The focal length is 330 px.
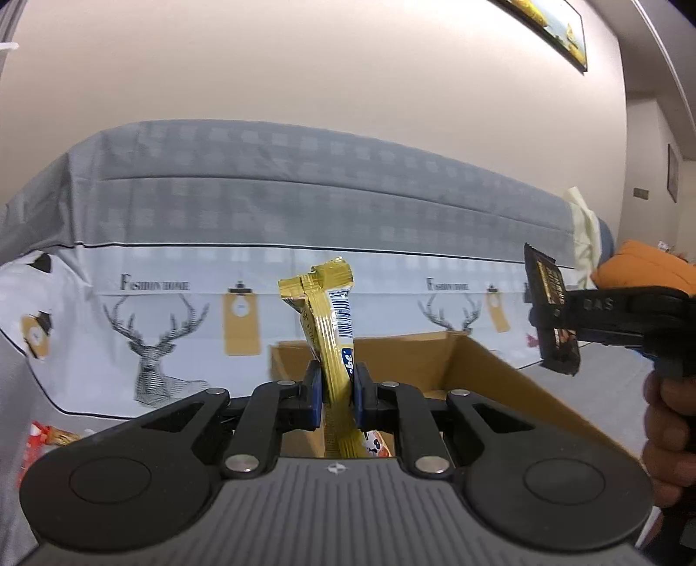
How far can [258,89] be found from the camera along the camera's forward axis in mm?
645

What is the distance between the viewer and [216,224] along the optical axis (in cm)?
54.6

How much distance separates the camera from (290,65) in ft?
2.133

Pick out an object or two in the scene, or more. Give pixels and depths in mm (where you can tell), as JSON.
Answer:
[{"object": "red snack", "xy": [37, 437]}, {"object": "yellow bar", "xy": [332, 322], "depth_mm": 149}, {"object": "box", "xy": [470, 370], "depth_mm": 434}]

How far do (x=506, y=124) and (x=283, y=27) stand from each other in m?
0.768

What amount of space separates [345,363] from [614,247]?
5.382 feet

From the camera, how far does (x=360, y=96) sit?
0.727 metres

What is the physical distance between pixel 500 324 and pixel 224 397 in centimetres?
79.2

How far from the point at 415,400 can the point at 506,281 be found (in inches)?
32.86

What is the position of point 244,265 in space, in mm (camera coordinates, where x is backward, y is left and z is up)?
(-557, 168, 45)

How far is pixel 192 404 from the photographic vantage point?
0.274 feet

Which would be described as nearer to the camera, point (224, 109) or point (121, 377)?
point (121, 377)

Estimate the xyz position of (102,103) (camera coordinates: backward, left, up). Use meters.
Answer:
(-0.519, 0.565, 0.447)

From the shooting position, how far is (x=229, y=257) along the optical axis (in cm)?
55.0

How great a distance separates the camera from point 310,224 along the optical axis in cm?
61.0

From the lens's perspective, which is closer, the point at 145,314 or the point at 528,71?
the point at 145,314

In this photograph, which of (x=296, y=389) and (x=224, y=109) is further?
(x=224, y=109)

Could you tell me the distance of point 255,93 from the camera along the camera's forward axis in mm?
646
